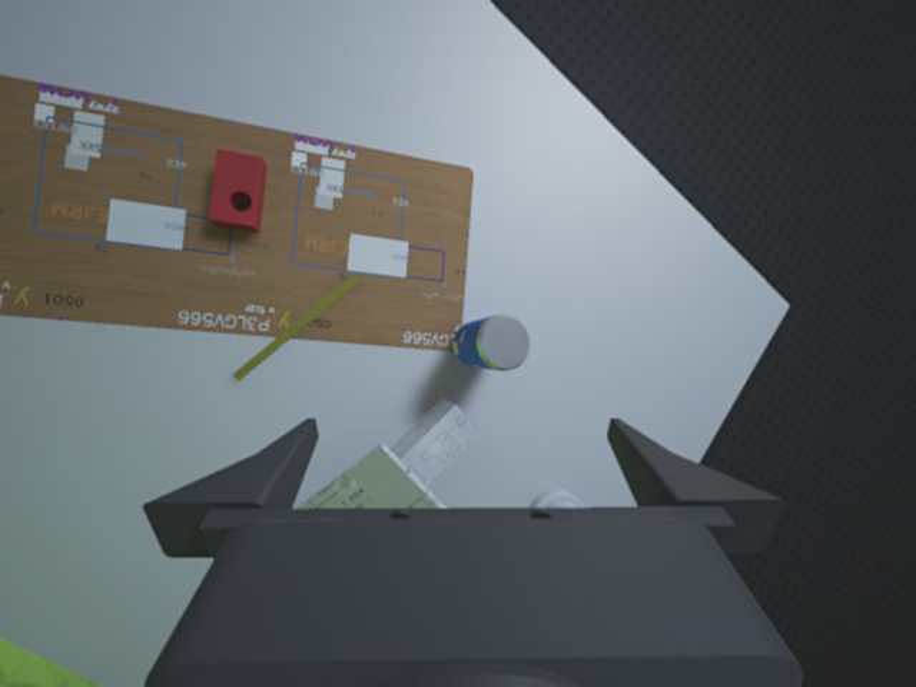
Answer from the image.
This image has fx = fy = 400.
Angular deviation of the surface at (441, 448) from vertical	90°
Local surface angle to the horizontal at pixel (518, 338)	0°
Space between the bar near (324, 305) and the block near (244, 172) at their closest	11.2 cm
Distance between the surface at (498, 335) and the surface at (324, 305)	23.2 cm
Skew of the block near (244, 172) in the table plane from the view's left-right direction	85°
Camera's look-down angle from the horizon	76°
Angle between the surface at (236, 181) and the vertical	90°
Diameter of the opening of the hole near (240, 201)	2.5 cm
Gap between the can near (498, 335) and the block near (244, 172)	28.2 cm
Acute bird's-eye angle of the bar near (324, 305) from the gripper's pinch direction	42°
